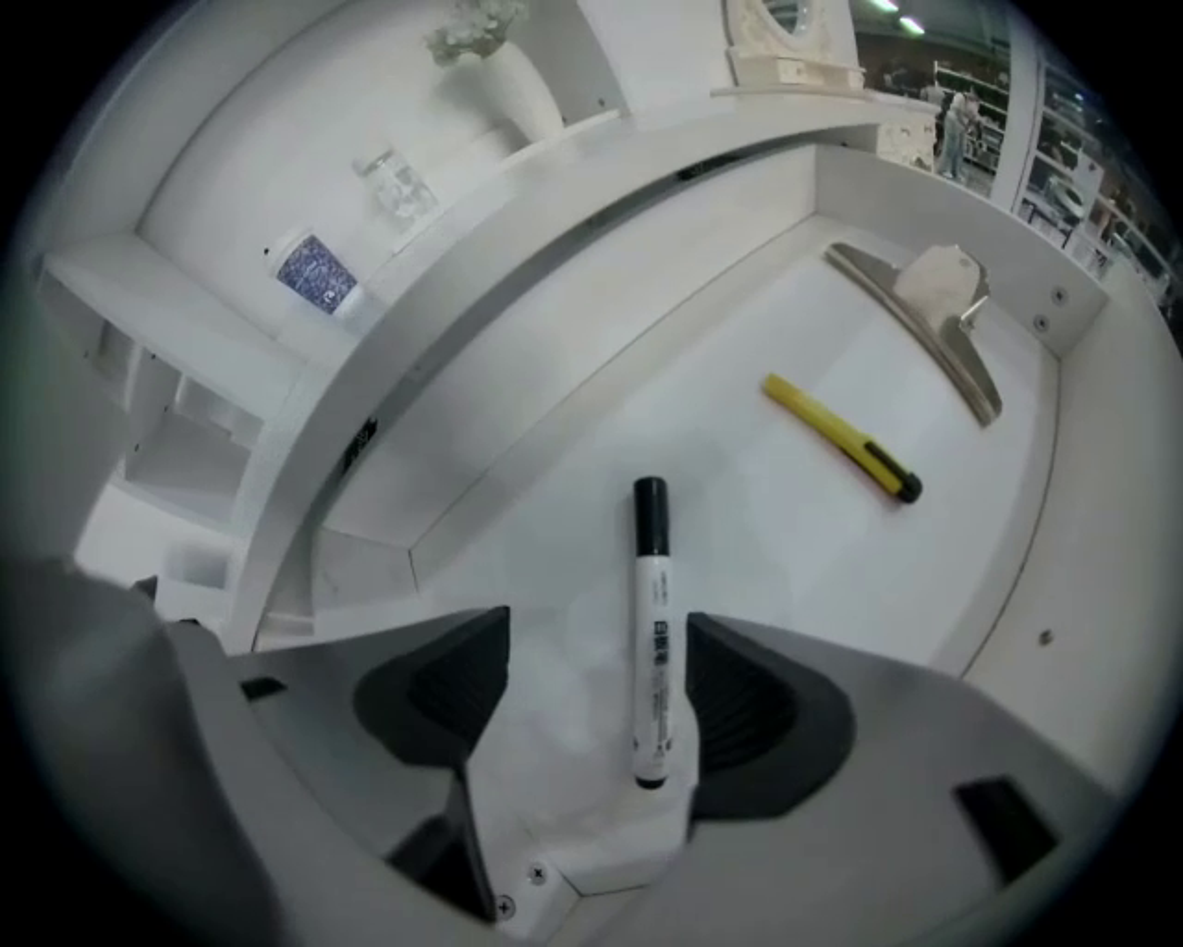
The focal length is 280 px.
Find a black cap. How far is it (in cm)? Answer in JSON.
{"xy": [651, 507], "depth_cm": 12.9}
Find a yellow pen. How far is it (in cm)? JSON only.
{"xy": [853, 442], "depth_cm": 10.6}
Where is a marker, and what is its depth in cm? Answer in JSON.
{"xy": [658, 646], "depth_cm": 10.9}
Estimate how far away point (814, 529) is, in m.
0.107
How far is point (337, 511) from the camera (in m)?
0.144
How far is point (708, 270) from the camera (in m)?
0.181
